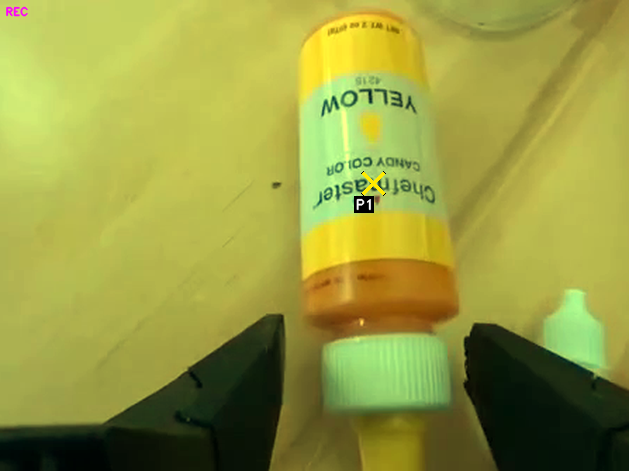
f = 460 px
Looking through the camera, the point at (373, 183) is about 9.8 centimeters away.
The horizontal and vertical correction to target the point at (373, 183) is 0.3 centimeters to the left and 3.7 centimeters up.
